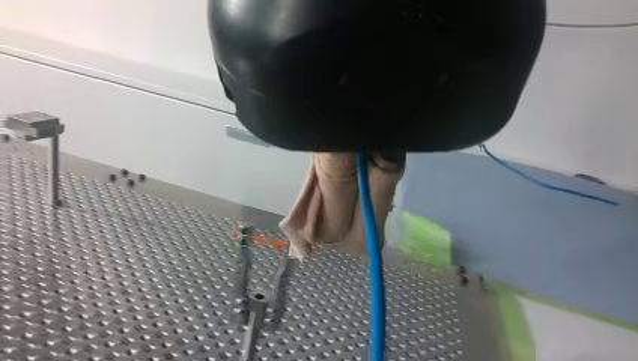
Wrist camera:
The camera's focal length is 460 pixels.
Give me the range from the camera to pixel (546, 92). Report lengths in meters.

1.165 m

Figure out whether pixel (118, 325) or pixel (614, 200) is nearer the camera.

Pixel (118, 325)

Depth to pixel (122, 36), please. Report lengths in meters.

1.347 m

